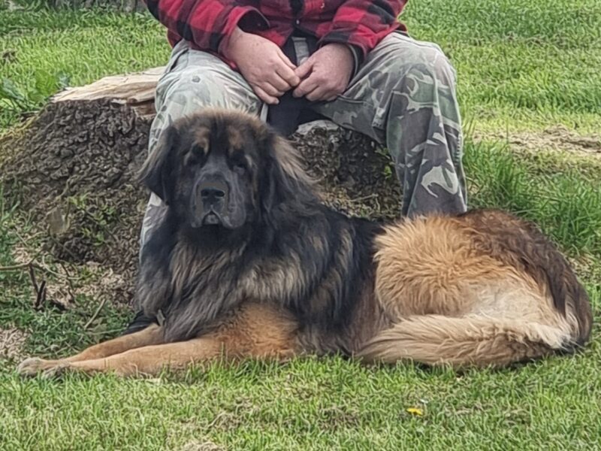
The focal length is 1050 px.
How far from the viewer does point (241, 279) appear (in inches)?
169

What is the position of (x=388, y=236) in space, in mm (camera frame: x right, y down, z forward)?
(382, 48, 4578)

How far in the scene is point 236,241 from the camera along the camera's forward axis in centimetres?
433

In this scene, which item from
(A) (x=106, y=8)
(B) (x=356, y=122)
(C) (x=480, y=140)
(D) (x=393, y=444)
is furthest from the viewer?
(A) (x=106, y=8)

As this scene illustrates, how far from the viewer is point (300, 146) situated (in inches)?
204

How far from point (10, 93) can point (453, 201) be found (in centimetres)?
310

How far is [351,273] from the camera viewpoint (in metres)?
4.53

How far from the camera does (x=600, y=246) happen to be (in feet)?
18.4

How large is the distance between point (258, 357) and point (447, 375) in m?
0.76

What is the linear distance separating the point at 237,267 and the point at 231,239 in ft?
0.39

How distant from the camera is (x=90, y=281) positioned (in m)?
5.19

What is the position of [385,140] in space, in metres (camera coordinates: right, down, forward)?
(0.40, -0.41, 5.02)

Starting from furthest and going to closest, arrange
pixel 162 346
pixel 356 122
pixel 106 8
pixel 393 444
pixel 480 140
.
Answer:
pixel 106 8, pixel 480 140, pixel 356 122, pixel 162 346, pixel 393 444

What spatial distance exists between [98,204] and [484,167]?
216 centimetres

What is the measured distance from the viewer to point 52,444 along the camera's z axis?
3.26 m

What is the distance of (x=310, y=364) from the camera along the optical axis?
13.5 ft

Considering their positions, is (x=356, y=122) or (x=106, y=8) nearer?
(x=356, y=122)

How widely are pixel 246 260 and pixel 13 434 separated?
4.33ft

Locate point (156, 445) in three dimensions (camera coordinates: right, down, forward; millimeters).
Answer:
(-448, 684, 3262)

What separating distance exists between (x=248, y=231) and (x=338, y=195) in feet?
3.83

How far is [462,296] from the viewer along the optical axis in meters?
4.33

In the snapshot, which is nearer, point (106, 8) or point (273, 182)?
point (273, 182)

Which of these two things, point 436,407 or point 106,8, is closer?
point 436,407
